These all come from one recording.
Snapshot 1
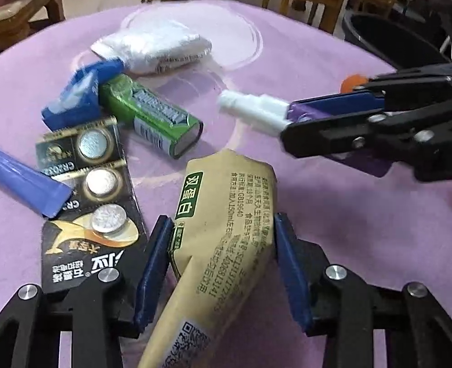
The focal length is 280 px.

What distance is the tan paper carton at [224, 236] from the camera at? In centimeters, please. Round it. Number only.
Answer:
11
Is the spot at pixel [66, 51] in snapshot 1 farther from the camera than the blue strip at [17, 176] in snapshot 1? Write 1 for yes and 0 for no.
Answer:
1
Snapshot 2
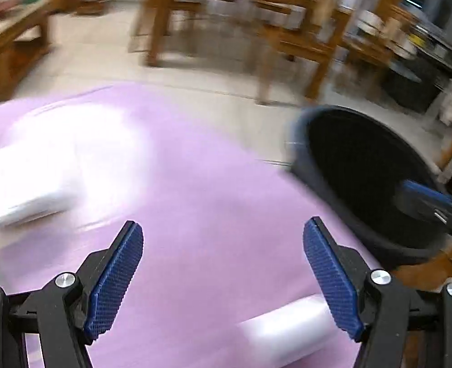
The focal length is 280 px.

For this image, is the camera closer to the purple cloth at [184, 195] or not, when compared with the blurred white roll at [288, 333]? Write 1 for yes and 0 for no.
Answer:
0
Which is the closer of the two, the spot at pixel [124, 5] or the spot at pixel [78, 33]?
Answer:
spot at pixel [78, 33]
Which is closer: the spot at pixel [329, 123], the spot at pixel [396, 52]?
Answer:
spot at pixel [329, 123]
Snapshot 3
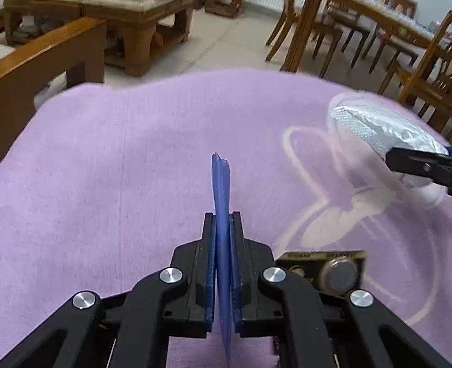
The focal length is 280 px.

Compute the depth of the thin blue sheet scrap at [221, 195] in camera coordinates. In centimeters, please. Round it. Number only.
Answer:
13
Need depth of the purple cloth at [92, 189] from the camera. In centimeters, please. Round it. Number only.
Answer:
16
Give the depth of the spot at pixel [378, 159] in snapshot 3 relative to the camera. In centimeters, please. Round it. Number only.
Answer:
24
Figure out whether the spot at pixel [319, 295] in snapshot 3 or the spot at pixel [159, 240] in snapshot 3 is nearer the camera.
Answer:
spot at pixel [319, 295] in snapshot 3
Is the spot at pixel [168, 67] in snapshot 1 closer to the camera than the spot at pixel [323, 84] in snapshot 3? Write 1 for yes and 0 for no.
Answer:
1
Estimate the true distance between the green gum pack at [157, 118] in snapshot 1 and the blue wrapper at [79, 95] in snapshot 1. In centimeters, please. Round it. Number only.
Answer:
6
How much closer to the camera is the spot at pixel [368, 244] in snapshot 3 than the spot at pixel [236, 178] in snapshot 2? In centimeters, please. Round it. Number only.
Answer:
9
